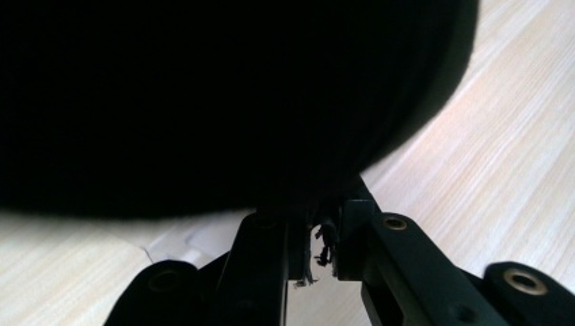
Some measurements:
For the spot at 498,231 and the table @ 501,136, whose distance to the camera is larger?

The table @ 501,136

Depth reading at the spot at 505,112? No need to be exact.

Approximately 244 millimetres

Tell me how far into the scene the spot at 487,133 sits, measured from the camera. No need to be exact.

Approximately 236 millimetres

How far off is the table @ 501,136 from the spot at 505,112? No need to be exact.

Approximately 27 millimetres

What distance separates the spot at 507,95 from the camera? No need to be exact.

Approximately 252 millimetres

